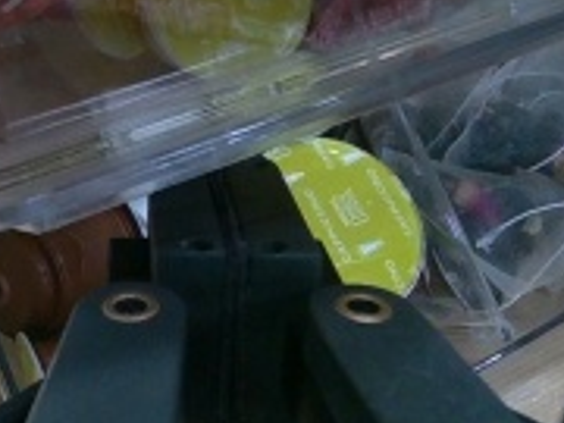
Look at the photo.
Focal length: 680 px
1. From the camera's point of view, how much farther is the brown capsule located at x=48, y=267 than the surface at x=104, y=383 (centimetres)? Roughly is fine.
About 10 cm further away.
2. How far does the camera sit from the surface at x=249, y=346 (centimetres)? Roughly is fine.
It's about 9 cm away.
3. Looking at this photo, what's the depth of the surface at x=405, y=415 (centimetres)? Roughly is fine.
6 cm.
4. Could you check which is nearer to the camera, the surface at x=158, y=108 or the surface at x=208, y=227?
Should be the surface at x=208, y=227.
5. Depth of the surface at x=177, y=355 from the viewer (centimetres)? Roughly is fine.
The surface at x=177, y=355 sits about 7 cm away.
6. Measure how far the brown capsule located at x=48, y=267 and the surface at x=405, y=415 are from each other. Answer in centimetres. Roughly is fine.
~13 cm
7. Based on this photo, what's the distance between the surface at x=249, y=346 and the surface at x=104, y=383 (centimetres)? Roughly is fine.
roughly 3 cm
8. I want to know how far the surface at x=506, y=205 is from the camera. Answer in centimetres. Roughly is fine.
About 22 cm.
